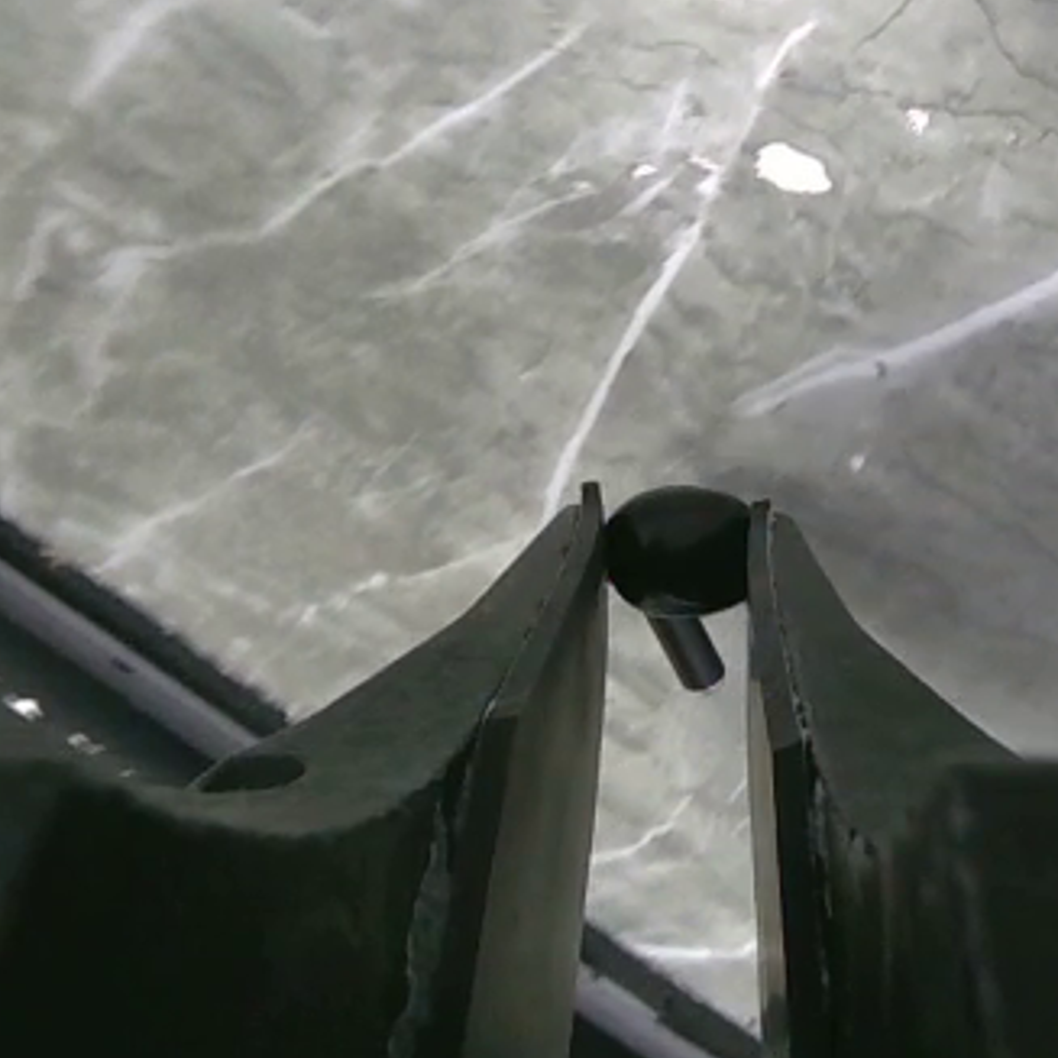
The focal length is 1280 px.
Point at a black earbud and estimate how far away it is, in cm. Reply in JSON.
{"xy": [674, 545], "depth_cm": 13.4}
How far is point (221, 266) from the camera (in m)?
0.175
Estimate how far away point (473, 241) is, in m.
0.160
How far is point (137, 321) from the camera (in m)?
0.184
